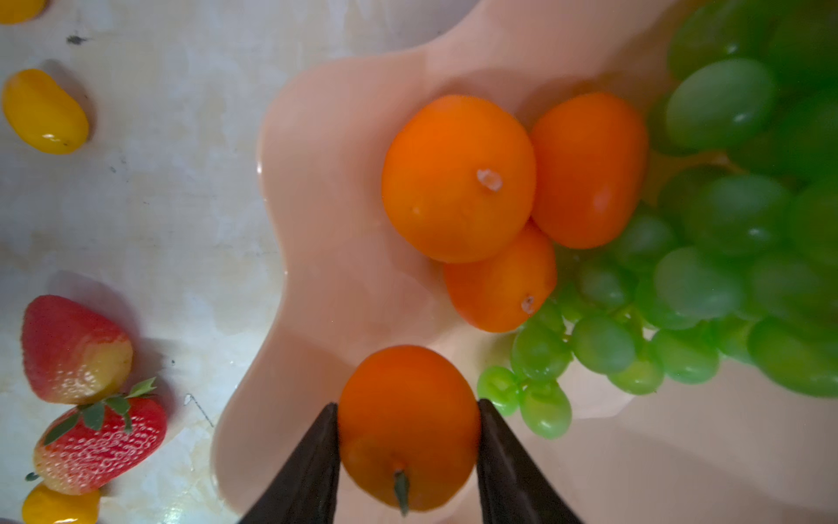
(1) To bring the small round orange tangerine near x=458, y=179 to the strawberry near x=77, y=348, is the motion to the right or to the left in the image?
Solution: left
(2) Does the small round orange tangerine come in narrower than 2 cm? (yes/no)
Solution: no
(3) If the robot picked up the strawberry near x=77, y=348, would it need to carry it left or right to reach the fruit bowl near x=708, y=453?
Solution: right
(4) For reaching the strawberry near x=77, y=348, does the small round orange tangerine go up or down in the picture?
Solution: down
